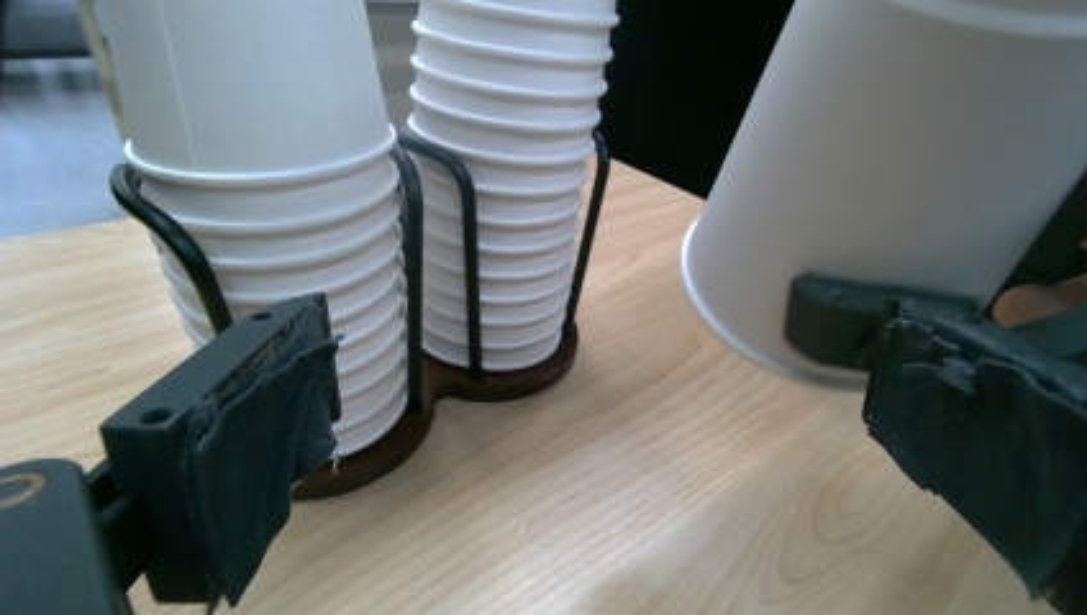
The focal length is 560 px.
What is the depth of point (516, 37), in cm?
20.9
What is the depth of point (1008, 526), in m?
0.07
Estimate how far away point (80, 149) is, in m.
2.16
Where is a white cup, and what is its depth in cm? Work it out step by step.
Location: (901, 193)
Edge pixels: (751, 105), (1035, 236)
Apparent size = √((1035 − 751)² + (236 − 105)²) = 313 px
Real size ≈ 6.9 cm
Distance = focal length × real size / apparent size = 560 × 6.9 / 313 = 12.3 cm
